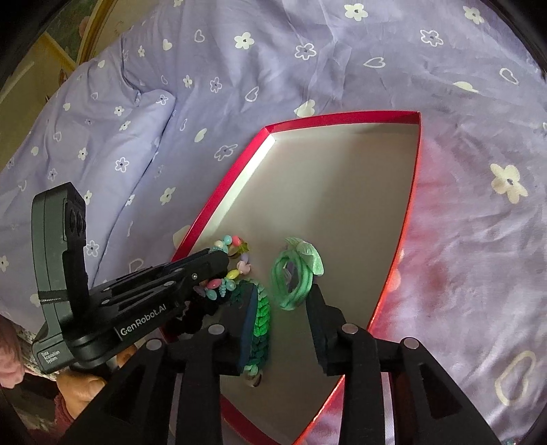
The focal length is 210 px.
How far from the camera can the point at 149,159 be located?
521 mm

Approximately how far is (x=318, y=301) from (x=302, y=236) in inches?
3.17

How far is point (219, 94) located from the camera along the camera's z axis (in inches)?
16.03

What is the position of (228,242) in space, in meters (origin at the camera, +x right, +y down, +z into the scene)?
(-0.050, 0.008, 0.209)

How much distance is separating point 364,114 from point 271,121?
17.0 cm

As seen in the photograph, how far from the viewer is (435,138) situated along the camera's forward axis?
14.5 cm

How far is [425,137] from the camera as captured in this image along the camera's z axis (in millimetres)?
152

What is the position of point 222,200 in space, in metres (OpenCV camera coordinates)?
(-0.069, -0.042, 0.254)

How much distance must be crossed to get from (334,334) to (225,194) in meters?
0.218

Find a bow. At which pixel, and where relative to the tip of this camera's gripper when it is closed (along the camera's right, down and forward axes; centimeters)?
[295,270], offset (1.1, -1.2, 1.0)

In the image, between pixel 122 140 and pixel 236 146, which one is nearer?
pixel 236 146

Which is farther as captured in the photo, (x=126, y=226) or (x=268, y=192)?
(x=126, y=226)

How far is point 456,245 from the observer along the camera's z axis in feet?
0.345

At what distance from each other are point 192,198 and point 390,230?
275 millimetres

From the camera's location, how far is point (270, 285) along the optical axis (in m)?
0.167

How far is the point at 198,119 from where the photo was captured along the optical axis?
0.442 metres

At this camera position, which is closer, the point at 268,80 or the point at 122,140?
the point at 268,80

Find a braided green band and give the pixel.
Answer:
(261, 315)

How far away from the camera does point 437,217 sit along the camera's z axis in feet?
0.398
